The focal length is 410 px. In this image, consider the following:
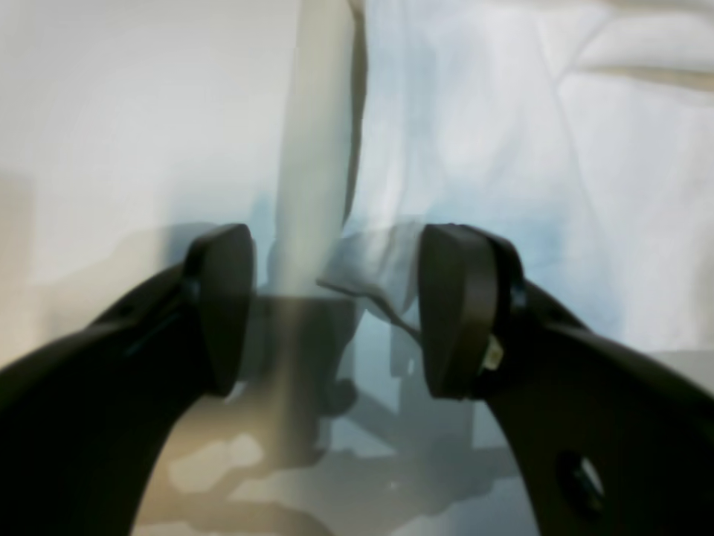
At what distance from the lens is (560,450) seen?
0.236 feet

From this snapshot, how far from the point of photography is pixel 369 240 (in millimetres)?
135

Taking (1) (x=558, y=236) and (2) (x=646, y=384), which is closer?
(2) (x=646, y=384)

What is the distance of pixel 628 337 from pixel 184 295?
0.186m

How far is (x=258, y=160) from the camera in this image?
0.127 meters

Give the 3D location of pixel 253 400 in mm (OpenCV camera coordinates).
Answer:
(-34, 43, 131)

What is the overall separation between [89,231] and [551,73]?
16.9cm

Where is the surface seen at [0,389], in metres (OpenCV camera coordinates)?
(-0.049, 0.017, 0.054)

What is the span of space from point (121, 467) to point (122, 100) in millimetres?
98

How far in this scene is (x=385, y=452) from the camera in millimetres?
148

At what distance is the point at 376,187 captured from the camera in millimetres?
135

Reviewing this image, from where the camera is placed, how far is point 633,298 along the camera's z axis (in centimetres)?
17.9

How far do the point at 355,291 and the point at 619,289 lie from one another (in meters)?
0.119

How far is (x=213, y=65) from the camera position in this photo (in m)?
0.121

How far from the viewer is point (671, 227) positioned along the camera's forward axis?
0.182 metres

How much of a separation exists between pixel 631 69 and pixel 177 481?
0.233 m

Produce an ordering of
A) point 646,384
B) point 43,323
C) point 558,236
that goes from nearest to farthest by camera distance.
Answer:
point 646,384 < point 43,323 < point 558,236

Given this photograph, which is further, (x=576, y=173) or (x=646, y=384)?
(x=576, y=173)

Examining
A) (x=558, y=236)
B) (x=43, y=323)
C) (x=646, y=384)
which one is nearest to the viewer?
(x=646, y=384)

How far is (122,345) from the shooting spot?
67 mm

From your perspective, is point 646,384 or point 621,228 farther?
point 621,228

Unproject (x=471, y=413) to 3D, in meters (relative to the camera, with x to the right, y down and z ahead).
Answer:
(0.045, 0.057, 0.159)

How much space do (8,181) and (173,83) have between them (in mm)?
52
